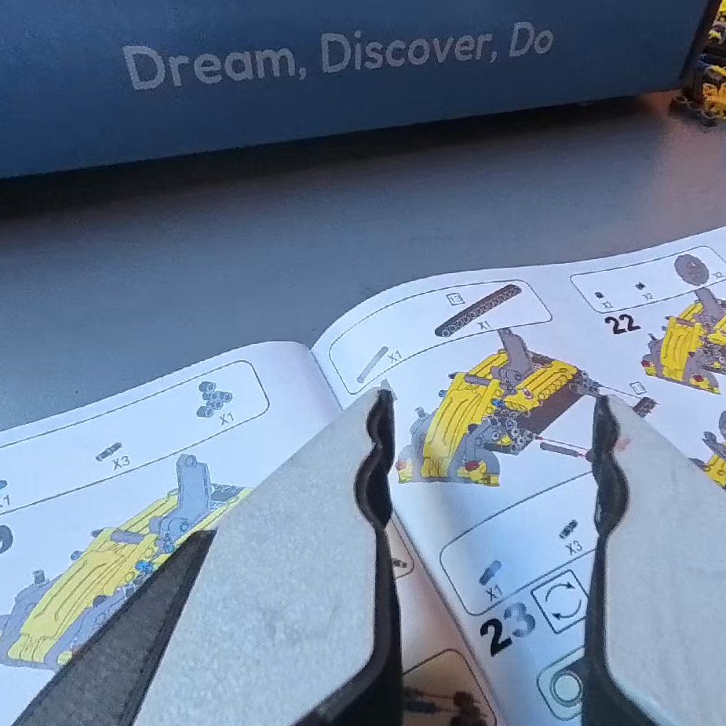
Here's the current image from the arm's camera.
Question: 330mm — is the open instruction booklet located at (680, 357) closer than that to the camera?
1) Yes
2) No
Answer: 1

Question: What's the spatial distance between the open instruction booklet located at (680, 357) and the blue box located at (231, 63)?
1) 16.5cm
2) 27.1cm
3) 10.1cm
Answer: 1

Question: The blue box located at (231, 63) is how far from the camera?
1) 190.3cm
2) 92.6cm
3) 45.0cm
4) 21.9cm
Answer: 4

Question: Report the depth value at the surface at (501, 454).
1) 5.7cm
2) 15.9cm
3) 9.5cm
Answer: 2

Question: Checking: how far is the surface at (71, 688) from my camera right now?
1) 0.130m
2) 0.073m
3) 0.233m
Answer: 2

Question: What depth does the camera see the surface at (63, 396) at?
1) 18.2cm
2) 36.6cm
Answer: 1

